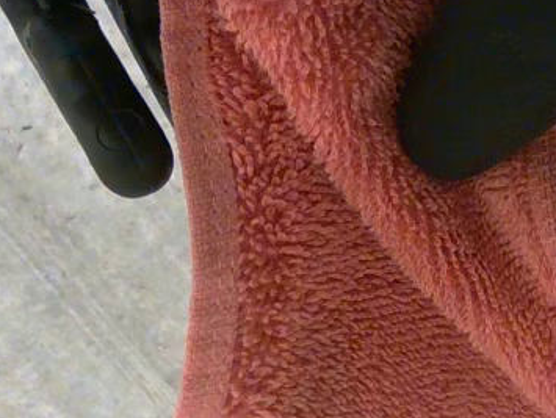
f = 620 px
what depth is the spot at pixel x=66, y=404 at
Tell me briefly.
Maybe 621 millimetres.
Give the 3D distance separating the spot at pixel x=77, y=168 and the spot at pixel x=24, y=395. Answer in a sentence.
It's about 240 millimetres.
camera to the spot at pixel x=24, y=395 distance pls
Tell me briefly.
About 610 millimetres.
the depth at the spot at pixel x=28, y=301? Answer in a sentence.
The spot at pixel x=28, y=301 sits about 631 millimetres away.
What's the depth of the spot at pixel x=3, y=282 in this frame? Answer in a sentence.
It's roughly 626 millimetres from the lens.
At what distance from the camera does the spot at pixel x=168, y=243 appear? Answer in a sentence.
I'd estimate 703 millimetres.
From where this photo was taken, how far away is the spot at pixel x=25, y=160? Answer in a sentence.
I'd say 664 millimetres.
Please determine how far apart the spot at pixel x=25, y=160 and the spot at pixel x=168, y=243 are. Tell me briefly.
Roughly 177 millimetres in a straight line.
